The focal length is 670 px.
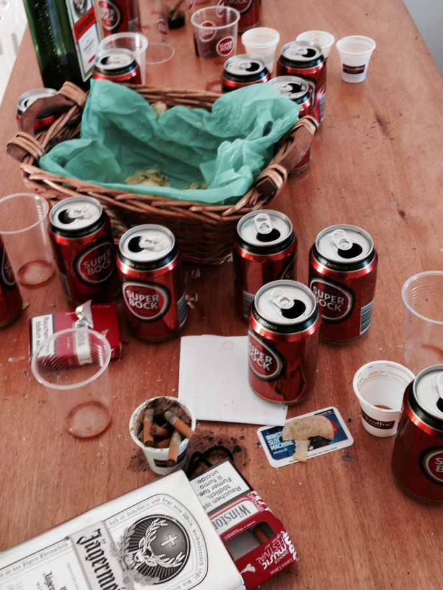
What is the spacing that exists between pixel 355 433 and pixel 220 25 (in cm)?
99

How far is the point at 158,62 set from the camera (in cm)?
150

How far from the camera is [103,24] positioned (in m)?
1.52

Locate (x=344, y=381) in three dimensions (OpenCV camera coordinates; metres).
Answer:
(0.15, 0.11, 0.84)

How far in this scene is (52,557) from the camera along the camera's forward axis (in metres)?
0.61

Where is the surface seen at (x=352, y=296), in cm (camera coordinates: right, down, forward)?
(16, 0, 82)

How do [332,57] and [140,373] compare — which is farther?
[332,57]

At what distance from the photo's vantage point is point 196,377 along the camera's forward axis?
86 centimetres

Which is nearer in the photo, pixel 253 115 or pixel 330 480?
pixel 330 480

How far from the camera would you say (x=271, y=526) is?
677 millimetres

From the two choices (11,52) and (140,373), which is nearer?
(140,373)

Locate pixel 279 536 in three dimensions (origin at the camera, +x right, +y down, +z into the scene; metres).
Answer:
(0.06, 0.23, 0.66)

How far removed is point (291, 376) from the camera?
77 cm

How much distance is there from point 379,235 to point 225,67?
397 millimetres

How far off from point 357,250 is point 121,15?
963 millimetres

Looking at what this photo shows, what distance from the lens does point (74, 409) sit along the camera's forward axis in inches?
32.7

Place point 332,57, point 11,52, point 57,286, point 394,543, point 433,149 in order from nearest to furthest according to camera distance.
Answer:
point 394,543
point 57,286
point 433,149
point 332,57
point 11,52

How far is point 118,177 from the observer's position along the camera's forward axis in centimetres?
109

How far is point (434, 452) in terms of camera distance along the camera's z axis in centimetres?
65

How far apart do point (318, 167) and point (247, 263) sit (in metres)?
0.42

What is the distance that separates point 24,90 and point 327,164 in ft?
2.28

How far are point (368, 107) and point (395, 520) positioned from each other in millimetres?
867

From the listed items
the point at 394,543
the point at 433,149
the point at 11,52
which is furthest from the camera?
the point at 11,52
